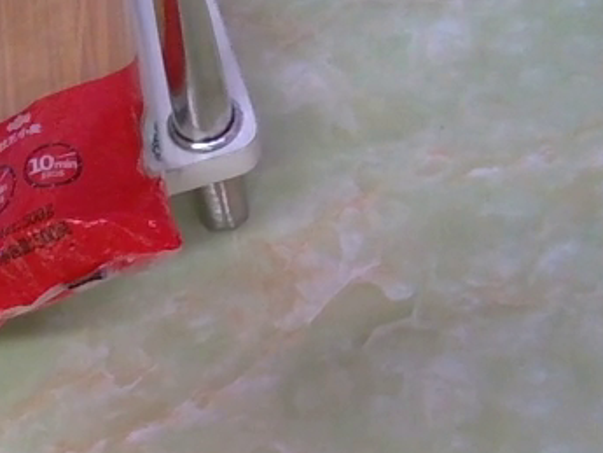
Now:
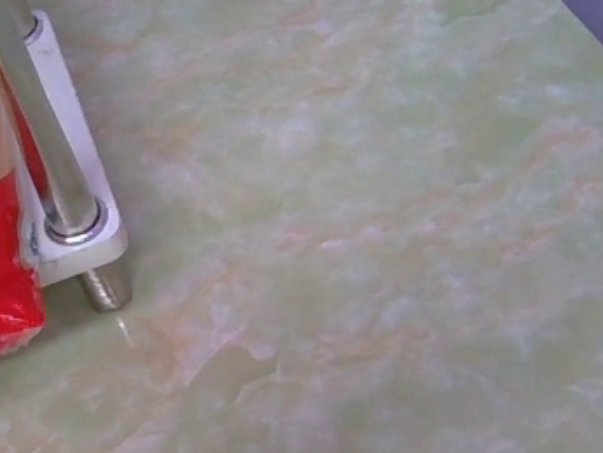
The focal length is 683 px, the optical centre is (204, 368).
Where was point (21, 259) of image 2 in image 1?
[145, 166]
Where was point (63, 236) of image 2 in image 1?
[190, 142]
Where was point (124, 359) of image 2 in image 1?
[239, 286]
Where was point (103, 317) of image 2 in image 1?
[216, 236]
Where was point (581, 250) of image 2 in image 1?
out of view
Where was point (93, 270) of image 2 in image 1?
[216, 182]
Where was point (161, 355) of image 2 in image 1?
[281, 286]
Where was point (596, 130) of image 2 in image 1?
out of view
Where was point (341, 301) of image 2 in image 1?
[493, 240]
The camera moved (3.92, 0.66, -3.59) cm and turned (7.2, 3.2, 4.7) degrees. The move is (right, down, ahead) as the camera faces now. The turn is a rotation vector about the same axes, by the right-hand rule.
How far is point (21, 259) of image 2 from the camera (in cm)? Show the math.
Match in image 1: (145, 166)
Lens distortion: small
Corrected for the turn = (145, 166) rotated by (-7.2, -3.2, -4.7) degrees = (96, 262)
Parallax in x = 96 − 21 = 75 px
Pixels from centre = 96 − 204 = -108 px
Depth = (focal length × move right − pixels from centre × move ahead) / parallax = (683 × 3.92 − (-108) × (-3.59)) / 75 = (2677.36 − 387.72) / 75 = 2289.64 / 75 = 30.5 cm
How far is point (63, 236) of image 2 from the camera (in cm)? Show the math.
Match in image 1: (190, 142)
Lens distortion: small
Corrected for the turn = (190, 142) rotated by (-7.2, -3.2, -4.7) degrees = (138, 237)
Parallax in x = 138 − 63 = 75 px
Pixels from centre = 138 − 204 = -66 px
Depth = (focal length × move right − pixels from centre × move ahead) / parallax = (683 × 3.92 − (-66) × (-3.59)) / 75 = (2677.36 − 236.94) / 75 = 2440.42 / 75 = 32.5 cm
